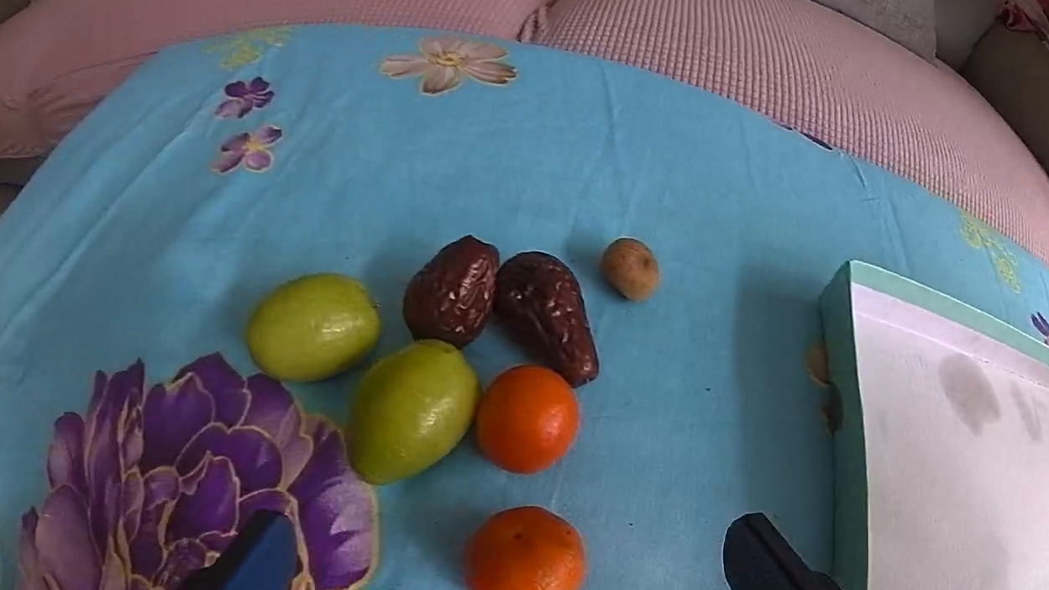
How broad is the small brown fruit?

roughly 2.6 cm

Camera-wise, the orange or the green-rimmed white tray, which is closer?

the orange

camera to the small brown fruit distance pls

roughly 20.1 cm

